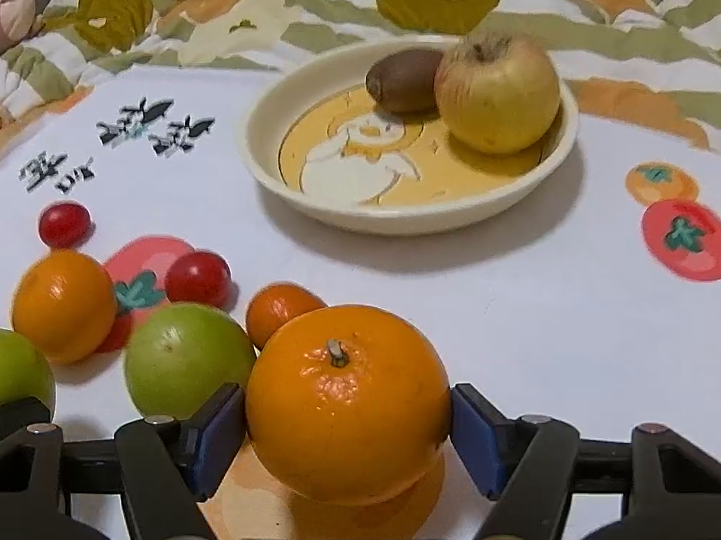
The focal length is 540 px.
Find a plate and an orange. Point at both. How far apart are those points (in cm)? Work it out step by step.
Plate: at (360, 168), depth: about 31.1 cm
Orange: at (348, 394), depth: about 12.0 cm
Offset across the image: about 8.7 cm
Depth offset = 31.1 - 12.0 = 19.1 cm
Distance = sqrt(offset across the image^2 + depth offset^2) = sqrt(8.7^2 + 19.1^2) = 21.0 cm
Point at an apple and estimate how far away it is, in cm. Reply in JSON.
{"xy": [191, 348], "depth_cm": 19.1}
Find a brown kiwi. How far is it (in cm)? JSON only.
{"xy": [400, 80], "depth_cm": 32.1}
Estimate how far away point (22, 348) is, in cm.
17.5
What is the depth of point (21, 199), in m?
0.37
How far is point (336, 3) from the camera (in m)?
0.95
